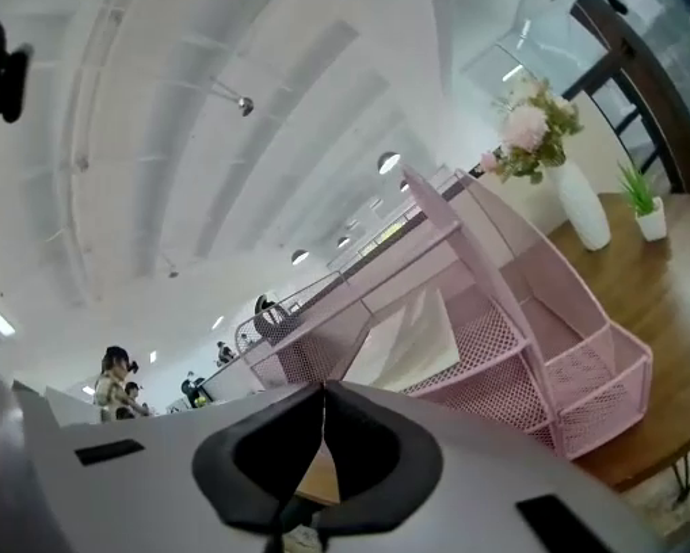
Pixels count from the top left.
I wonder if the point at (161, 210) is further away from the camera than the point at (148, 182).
yes
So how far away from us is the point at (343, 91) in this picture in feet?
9.2 feet
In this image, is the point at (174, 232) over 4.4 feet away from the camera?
yes
